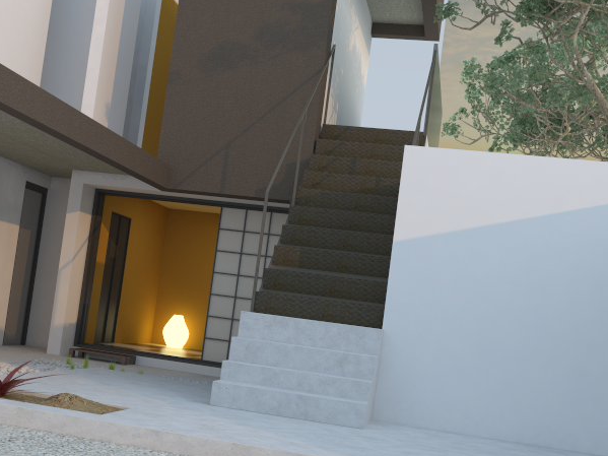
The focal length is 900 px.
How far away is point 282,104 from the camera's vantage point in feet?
32.3

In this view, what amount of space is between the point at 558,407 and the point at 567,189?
1696 mm

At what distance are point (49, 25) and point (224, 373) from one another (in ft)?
22.0

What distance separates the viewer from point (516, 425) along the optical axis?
23.0 ft

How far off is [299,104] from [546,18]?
267 cm

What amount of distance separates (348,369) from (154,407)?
5.34 feet

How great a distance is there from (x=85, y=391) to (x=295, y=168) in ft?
13.4

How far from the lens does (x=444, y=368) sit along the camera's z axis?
7.14 m

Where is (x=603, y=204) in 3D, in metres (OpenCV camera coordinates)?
(2.31, -0.18, 7.10)

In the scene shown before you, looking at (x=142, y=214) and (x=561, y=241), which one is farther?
(x=142, y=214)

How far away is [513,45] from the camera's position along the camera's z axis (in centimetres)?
2172

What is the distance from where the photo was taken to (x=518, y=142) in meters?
15.7

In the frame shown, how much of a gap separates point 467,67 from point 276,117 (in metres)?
6.58

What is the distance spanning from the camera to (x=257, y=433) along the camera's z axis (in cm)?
545

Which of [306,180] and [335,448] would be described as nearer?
[335,448]

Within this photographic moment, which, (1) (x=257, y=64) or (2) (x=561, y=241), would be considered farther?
(1) (x=257, y=64)

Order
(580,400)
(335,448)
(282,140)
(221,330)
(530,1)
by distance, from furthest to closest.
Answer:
(221,330), (282,140), (530,1), (580,400), (335,448)

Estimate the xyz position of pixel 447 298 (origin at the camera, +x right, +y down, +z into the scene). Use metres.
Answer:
(1.14, 0.56, 7.20)

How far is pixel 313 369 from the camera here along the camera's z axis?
22.8ft

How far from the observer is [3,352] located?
9566 millimetres

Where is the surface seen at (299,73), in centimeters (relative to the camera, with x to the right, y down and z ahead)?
(-5, -168, 986)

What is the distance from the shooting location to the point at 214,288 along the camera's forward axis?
10.5 metres

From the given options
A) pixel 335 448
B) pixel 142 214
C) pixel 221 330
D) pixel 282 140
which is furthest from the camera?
pixel 142 214
